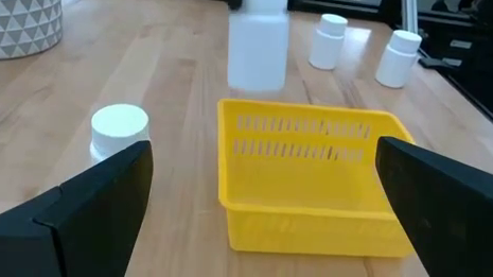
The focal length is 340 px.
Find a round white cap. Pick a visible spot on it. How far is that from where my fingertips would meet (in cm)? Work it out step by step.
Where the fingertips would meet: at (262, 150), depth: about 11.0 cm
Round white cap: at (120, 119), depth: about 21.6 cm
Ahead = object depth - fingertip depth = 21.6 - 11.0 = 10.6 cm
Right of the fingertips: about -8.0 cm
Down from the fingertips: about -0.1 cm
Distance = sqrt(ahead^2 + right^2 + down^2) = sqrt(10.6^2 + (-8.0)^2 + (-0.1)^2) = 13.3 cm
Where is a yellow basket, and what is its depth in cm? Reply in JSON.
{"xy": [316, 165], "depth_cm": 30.6}
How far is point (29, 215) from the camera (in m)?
0.061
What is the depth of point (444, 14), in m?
0.752
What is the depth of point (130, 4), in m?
0.597
